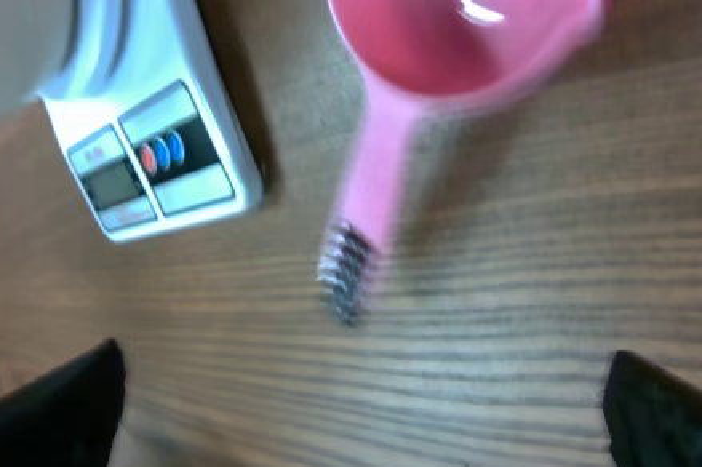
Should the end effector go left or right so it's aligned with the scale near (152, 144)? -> Left.
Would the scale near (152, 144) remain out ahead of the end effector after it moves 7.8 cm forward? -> Yes.
